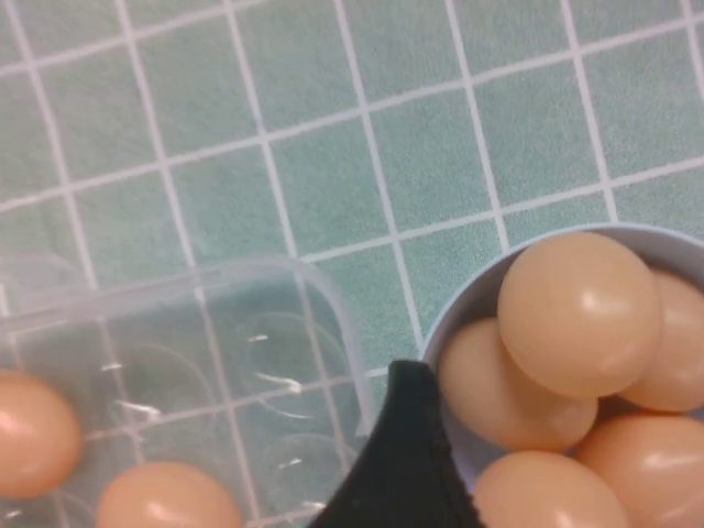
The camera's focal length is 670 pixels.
**From where this photo was taken, how far away is the egg at pixel <165, 502>?
A. 4.4 in
B. 2.2 in
C. 1.1 in
D. 8.8 in**
D. 8.8 in

**Pick the farther one: the point at <209, 480> or the point at <444, 322>.
A. the point at <209, 480>
B. the point at <444, 322>**
A. the point at <209, 480>

**what is distance of the point at <299, 474> to the camera
A. 17.3 in
B. 9.8 in
C. 30.7 in
D. 5.5 in**
B. 9.8 in

**Estimate depth: the point at <417, 97>.
A. 18.9 in
B. 9.4 in**
B. 9.4 in

